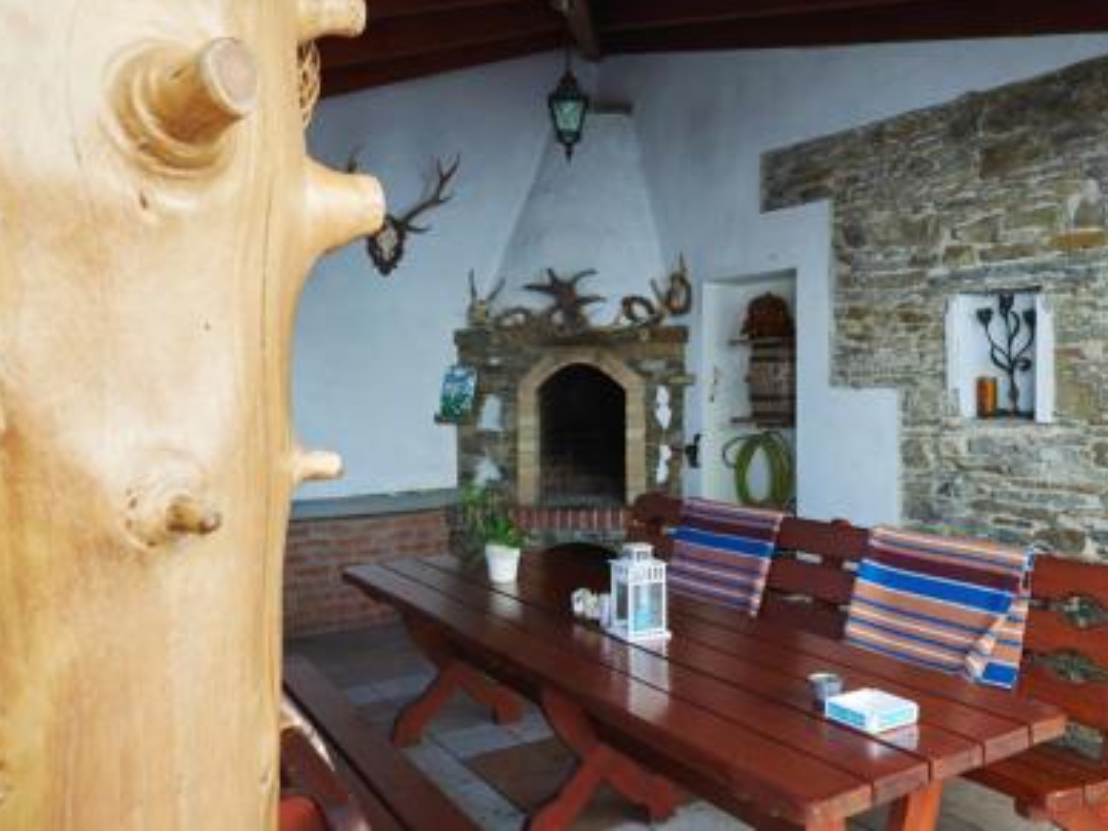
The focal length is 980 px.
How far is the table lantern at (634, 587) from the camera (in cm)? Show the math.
Endpoints: (639, 542), (639, 644)
Real size ≈ 30.7 cm
Size in the image = 644 − 542 = 102 px
Distance from the camera = focal length × real size ÷ size in the image = 980 × 30.7 ÷ 102 = 295.0 cm
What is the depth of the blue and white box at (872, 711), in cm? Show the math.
Endpoints: (828, 697), (915, 725)
Real size ≈ 20.5 cm
Size in the image = √((915 − 828)² + (725 − 697)²) = 91 px
Distance from the camera = focal length × real size ÷ size in the image = 980 × 20.5 ÷ 91 = 220.8 cm
